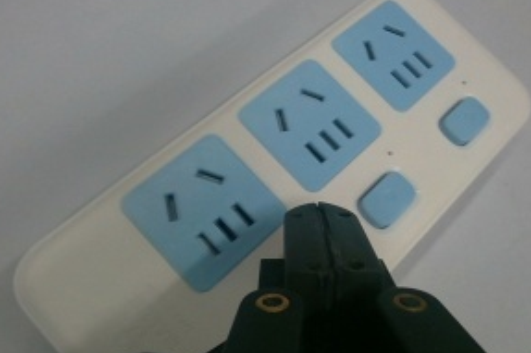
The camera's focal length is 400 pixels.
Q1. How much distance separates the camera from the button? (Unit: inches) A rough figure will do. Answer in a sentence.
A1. The depth at the button is 5 inches.

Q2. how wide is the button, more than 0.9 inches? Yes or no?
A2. No

